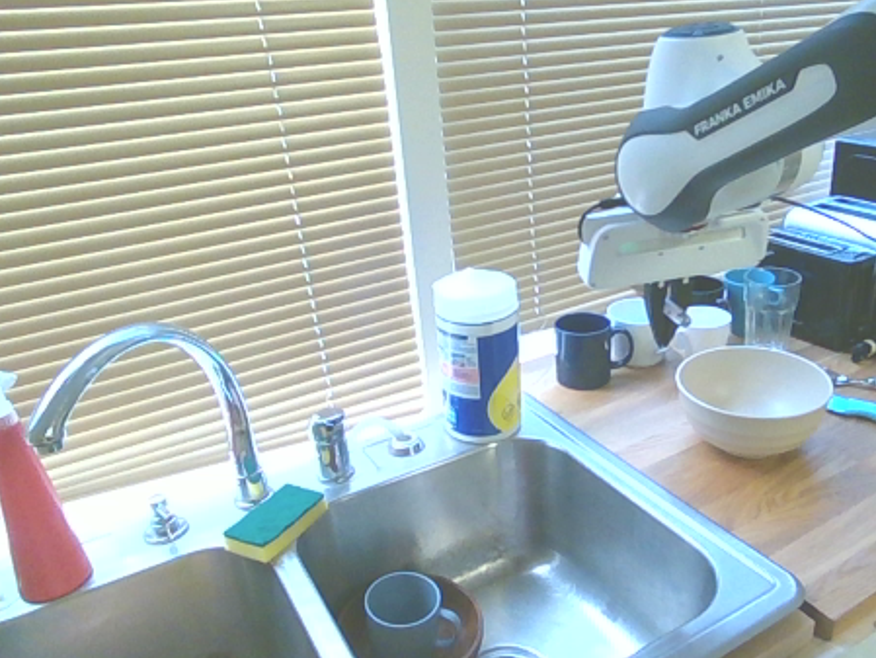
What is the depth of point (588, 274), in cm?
78.6
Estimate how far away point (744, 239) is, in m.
0.802
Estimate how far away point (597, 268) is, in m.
0.784
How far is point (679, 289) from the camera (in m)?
0.833
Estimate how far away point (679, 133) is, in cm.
56.7
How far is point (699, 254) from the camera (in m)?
0.801
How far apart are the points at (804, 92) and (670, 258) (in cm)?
32.6
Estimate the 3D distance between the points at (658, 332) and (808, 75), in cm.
42.1
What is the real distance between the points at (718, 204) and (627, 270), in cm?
19.5
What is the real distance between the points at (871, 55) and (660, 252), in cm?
35.9
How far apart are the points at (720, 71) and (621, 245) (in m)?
0.195
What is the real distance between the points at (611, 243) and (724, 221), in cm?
11.5
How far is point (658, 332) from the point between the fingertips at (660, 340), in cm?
2.5
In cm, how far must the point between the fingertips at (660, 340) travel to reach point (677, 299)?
6.5
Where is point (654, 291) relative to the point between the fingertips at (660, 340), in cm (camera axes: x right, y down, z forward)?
-1.8, -5.3, -5.9
